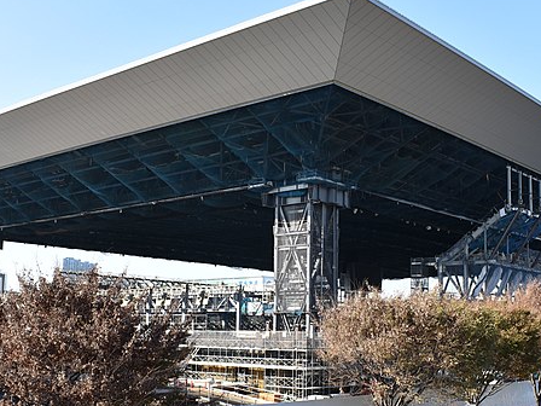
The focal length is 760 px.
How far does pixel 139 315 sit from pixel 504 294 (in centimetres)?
4063

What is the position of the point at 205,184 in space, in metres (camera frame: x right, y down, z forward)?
(-4.95, -1.42, 58.78)

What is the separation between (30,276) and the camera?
22886 millimetres

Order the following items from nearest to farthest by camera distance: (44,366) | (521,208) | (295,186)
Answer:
(44,366)
(295,186)
(521,208)

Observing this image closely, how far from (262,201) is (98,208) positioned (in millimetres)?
19743

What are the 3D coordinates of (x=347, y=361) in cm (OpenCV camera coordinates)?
(351, 727, 3445)

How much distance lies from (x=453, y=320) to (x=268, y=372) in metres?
18.1

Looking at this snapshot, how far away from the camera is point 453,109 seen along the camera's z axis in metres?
51.5

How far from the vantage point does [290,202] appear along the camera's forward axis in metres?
52.4

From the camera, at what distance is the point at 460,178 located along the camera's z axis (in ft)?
206

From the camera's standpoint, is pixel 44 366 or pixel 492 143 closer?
pixel 44 366

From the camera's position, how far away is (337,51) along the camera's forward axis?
138 feet

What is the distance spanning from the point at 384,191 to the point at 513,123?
10849 mm

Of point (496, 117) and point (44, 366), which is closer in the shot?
point (44, 366)

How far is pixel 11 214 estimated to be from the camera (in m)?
77.4

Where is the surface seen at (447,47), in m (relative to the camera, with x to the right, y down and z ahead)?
(10.44, -9.13, 45.38)

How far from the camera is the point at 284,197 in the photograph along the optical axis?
2079 inches

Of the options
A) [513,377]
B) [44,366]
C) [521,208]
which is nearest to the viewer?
[44,366]

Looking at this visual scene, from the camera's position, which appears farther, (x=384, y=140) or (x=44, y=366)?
(x=384, y=140)

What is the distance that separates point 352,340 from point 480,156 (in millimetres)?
30863

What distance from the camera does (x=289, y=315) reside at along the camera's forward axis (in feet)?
170

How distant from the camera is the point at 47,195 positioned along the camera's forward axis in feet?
230

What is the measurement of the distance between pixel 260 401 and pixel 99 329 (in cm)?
2184
